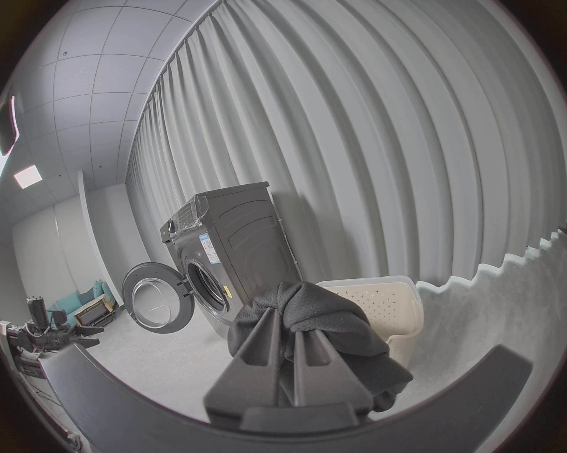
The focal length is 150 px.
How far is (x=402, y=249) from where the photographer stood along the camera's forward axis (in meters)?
0.659

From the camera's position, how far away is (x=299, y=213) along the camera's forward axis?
3.029 feet

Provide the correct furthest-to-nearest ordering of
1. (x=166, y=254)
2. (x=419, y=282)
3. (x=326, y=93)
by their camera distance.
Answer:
1. (x=166, y=254)
2. (x=419, y=282)
3. (x=326, y=93)

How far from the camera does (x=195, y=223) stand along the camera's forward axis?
1.515 ft

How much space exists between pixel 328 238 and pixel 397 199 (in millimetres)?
408

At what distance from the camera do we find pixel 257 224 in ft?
2.141

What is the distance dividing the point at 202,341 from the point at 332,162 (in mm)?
1462

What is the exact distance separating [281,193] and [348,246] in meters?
0.507

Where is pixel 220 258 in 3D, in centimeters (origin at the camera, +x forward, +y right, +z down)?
(48.0, -21.0, 10.9)

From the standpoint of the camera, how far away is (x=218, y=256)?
0.478 m

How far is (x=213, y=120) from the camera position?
1.002 metres

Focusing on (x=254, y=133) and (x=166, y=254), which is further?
(x=166, y=254)

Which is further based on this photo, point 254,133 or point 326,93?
point 254,133

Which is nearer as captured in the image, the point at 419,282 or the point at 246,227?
the point at 246,227

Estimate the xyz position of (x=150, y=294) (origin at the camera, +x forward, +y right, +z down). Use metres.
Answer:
(0.660, -0.768, 0.394)

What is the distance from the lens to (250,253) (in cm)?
58.9

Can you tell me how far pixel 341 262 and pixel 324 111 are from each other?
81.8 centimetres

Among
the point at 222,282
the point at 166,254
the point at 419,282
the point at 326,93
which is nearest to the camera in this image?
the point at 222,282

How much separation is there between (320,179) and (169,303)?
1.122 metres

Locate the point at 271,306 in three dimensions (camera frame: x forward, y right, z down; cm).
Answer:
(8.3, -0.7, 4.7)

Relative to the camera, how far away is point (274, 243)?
2.362ft

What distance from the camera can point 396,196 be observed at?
1.976ft

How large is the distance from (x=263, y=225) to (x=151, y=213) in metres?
2.653
